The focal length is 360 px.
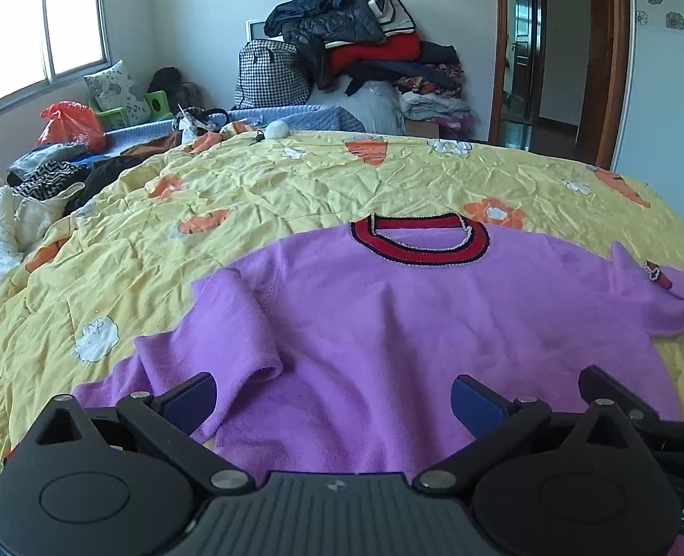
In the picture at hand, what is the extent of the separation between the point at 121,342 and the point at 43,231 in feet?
1.526

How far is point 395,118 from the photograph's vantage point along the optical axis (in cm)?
189.6

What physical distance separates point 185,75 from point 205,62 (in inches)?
9.00

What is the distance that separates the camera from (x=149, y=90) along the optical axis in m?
2.230

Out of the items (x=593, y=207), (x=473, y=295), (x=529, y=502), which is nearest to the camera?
(x=529, y=502)

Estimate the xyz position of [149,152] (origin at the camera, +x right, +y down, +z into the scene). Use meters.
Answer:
(-0.519, -0.346, 0.821)

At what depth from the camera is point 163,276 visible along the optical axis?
0.405 meters

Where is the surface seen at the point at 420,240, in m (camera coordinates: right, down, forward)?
(0.096, -0.046, 0.426)

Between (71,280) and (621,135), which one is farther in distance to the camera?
(621,135)

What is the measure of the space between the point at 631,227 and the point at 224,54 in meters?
2.836

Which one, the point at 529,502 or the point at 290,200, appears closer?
the point at 529,502

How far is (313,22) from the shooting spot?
65.65 inches

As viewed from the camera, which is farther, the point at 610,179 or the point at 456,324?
the point at 610,179

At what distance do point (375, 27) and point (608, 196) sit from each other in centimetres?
159.7

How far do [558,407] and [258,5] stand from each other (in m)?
2.854

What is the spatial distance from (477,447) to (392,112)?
2083mm

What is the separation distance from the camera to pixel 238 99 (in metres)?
1.890

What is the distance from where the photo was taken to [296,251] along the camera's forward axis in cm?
42.1

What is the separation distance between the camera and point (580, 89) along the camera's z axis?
290.4 cm

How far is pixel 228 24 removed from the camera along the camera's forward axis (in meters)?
2.110

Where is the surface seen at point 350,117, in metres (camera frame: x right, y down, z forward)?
(0.028, -0.525, 1.085)

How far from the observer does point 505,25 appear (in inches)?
69.98

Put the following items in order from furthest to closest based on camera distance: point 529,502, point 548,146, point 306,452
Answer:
1. point 548,146
2. point 306,452
3. point 529,502
